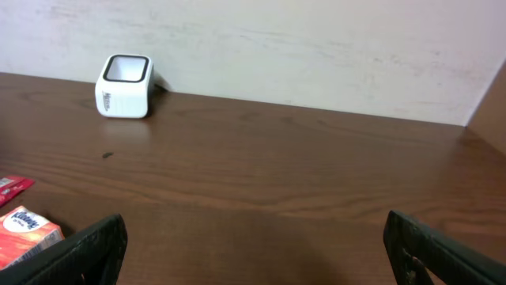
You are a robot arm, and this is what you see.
Distance, please: fingertips to the white barcode scanner.
approximately 441 mm
